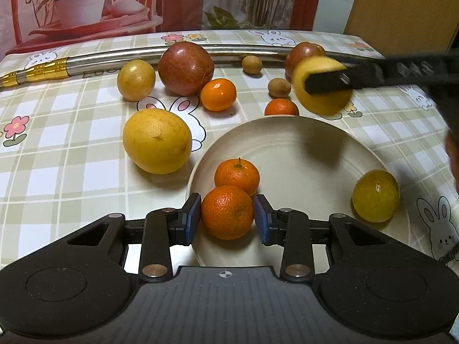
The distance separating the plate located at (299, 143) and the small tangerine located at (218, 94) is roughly 9.3 cm.
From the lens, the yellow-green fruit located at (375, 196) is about 16.2 cm away.
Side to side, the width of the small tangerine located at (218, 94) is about 3.8 cm.
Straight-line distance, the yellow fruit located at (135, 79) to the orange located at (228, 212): 17.2 cm.
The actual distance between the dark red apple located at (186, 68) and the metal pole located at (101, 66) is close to 13.7 cm.
